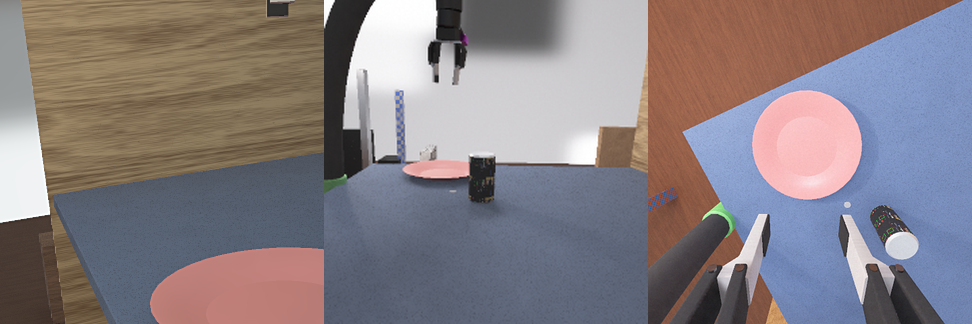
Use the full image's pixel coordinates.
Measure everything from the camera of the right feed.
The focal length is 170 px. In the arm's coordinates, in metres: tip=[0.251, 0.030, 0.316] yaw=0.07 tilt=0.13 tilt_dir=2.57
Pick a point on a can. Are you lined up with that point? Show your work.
Can: at (894, 233)
Spot straight below the gripper: (814, 156)
Offset right in the image ≈ 0.170 m
Offset up in the image ≈ -0.130 m
Image right, in the arm's axes = (cos(yaw), sin(yaw)) = (cos(0.07), sin(0.07)) = (0.998, 0.070)
Image up, in the arm's axes = (-sin(yaw), cos(yaw)) = (-0.070, 0.998)
Move = offset right × image right + offset up × image up = 0.170 × (0.998, 0.070) + (-0.130) × (-0.070, 0.998) = (0.179, -0.118) m
New position = tip + move = (0.251, 0.030) + (0.179, -0.118) = (0.430, -0.088) m
Length of the move = √(0.179² + (-0.118)²) = 0.214 m
Lined up (within 0.02 m)? 0.214 ≥ 0.02, so no
